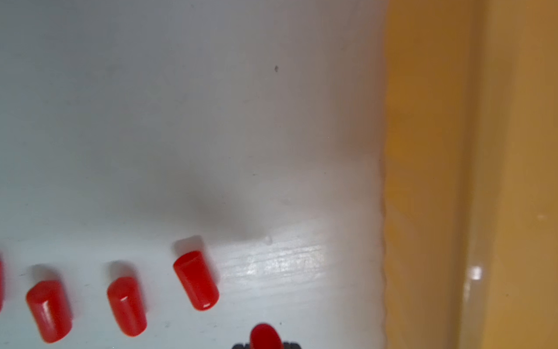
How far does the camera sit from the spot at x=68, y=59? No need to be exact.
That's 10 cm.
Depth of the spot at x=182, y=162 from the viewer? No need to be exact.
11 cm, roughly.
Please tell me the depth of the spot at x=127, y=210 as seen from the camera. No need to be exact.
Roughly 11 cm from the viewpoint.
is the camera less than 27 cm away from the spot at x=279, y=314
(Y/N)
Y.
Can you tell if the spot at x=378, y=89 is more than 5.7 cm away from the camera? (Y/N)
Y.
